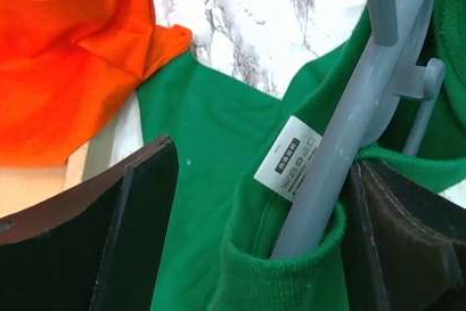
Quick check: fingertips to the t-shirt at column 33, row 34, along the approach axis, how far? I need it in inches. Looks like 9.1 in.
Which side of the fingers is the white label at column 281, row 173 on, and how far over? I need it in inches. I'd say 0.4 in to the right.
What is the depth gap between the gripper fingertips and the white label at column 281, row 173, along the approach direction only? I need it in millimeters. The white label at column 281, row 173: 7 mm.
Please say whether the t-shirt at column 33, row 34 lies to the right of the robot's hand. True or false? False
